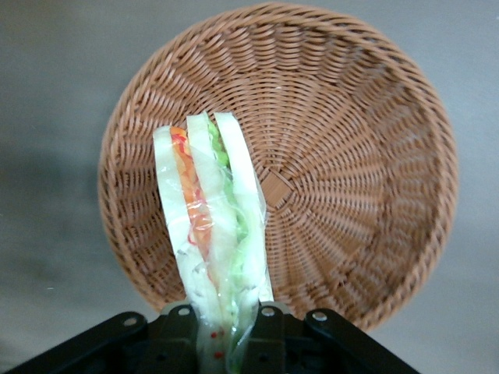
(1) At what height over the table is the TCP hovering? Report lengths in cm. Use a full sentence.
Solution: To bring its tips level with the table, the hand must descend 14.6 cm.
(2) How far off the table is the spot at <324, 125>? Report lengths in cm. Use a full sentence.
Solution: The spot at <324, 125> is 1.8 cm above the table.
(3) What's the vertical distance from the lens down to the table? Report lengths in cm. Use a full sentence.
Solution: The lens's height over the table is 29.8 cm.
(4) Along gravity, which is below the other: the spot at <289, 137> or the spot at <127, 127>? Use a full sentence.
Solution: Of the spot at <289, 137> and the spot at <127, 127>, the spot at <289, 137> is lower.
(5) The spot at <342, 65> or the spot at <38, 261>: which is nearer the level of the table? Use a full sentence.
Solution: Of the spot at <342, 65> and the spot at <38, 261>, the spot at <38, 261> is lower.
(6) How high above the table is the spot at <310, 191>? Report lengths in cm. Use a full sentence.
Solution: Measured up from the table, the spot at <310, 191> is at 1.8 cm.
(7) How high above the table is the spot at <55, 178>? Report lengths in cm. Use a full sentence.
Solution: Measured up from the table, the spot at <55, 178> is at 0.0 cm.
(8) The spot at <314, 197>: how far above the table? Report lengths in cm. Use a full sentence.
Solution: The spot at <314, 197> is 1.7 cm above the table.
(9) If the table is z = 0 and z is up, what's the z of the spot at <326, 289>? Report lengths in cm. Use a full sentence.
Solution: Relative to the table, the height of the spot at <326, 289> is 2.0 cm.
